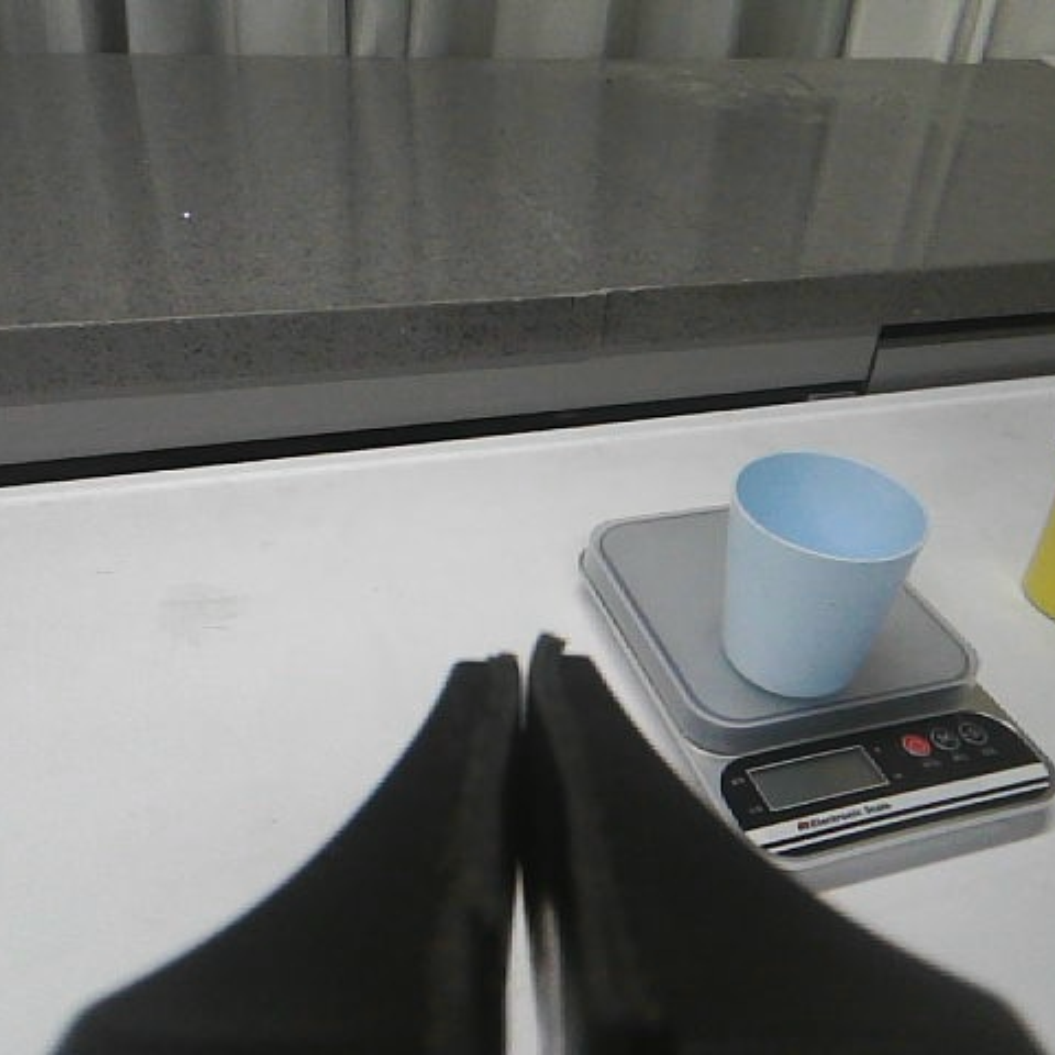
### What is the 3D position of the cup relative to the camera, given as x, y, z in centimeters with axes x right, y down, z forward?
13.0, 2.1, 46.4

